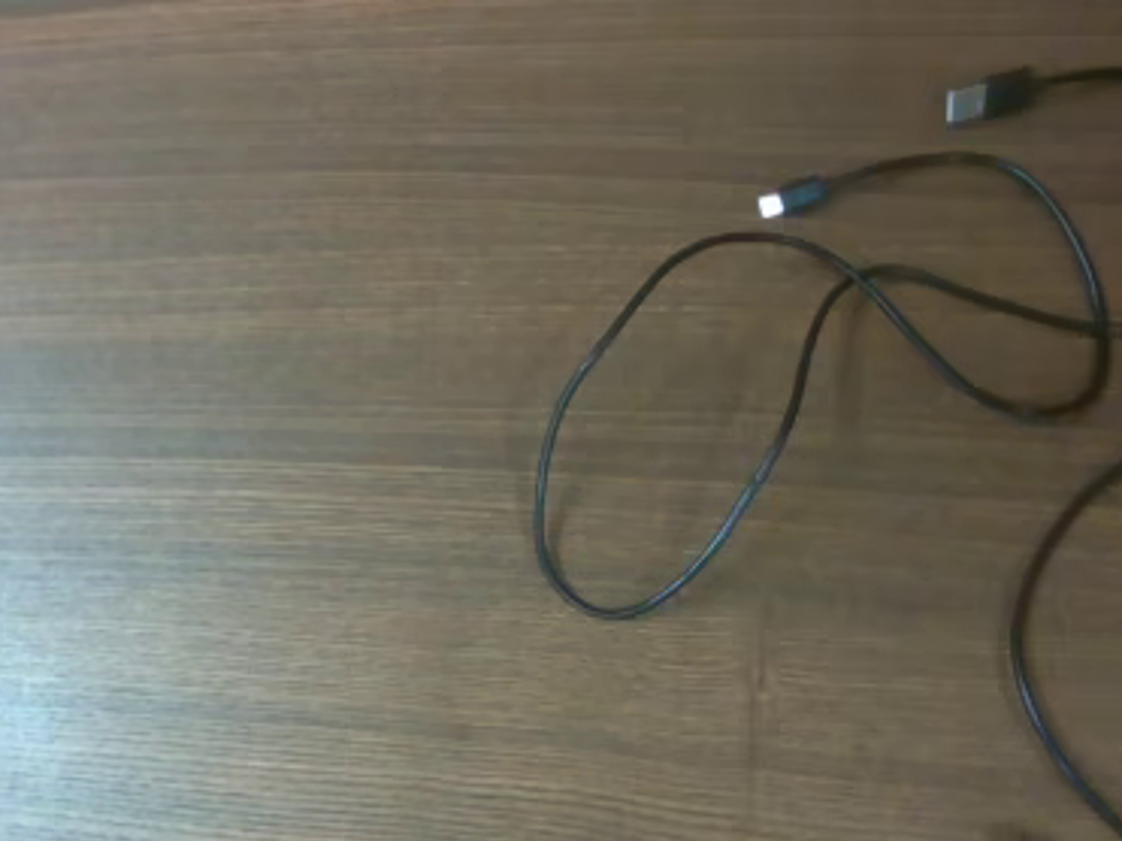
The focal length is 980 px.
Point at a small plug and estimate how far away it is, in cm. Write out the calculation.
Location: (1002, 92)
Endpoints: (946, 108), (1034, 86)
Apparent size = sqrt((1034 - 946)**2 + (108 - 86)**2) = 91 px
True size ~ 3.4 cm
Depth = focal length * true size / apparent size = 980 * 3.4 / 91 = 36.6 cm
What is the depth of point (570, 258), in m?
0.39
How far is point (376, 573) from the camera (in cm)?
36.7
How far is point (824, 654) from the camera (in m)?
0.33
